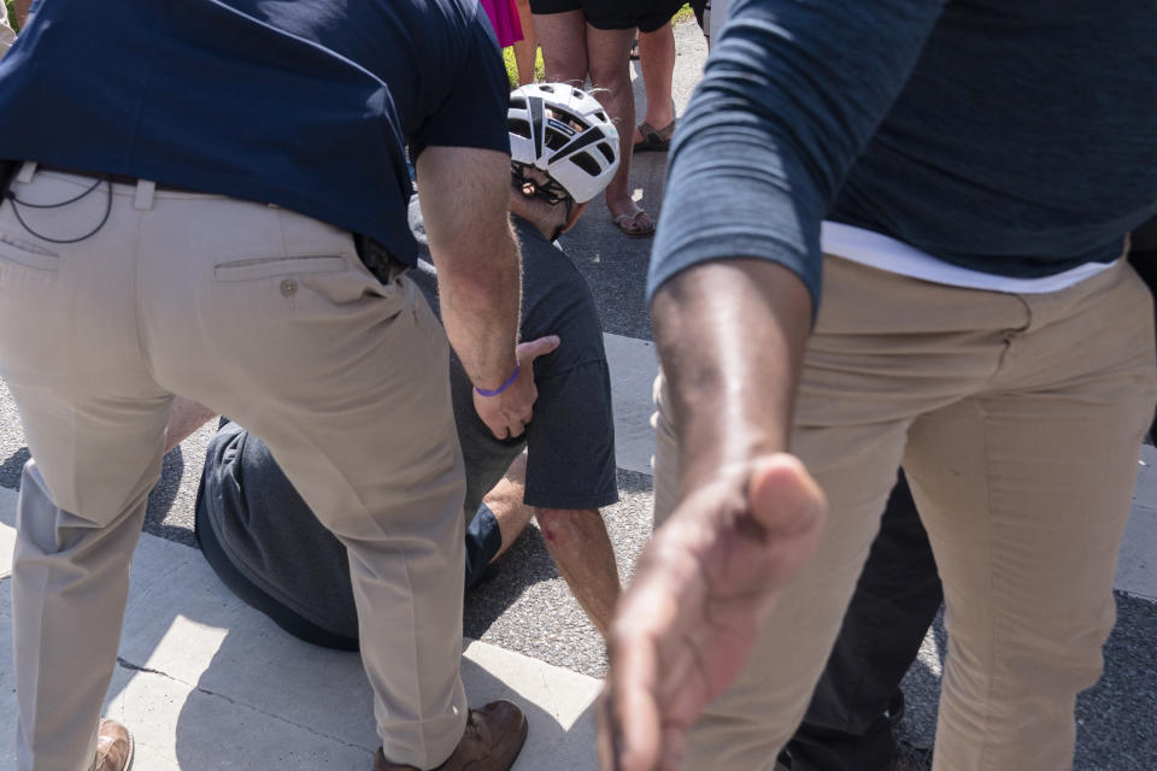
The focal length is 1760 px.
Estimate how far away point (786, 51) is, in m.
1.704
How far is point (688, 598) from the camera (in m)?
1.544
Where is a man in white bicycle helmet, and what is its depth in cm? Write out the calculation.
Pixel: (493, 465)
Endpoints: (295, 634), (614, 128)
Apparent size = √((614 - 295)² + (634 - 128)²) = 598 px
True size ≈ 99.7 cm
Distance = focal length · true size / apparent size = 1760 · 99.7 / 598 = 293.4 cm
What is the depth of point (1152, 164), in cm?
201.7
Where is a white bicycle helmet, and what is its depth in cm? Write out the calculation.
Pixel: (562, 140)
Endpoints: (520, 87), (602, 190)
Apparent size = √((602 - 520)² + (190 - 87)²) = 132 px
True size ≈ 23.1 cm
Distance = focal length · true size / apparent size = 1760 · 23.1 / 132 = 308.0 cm
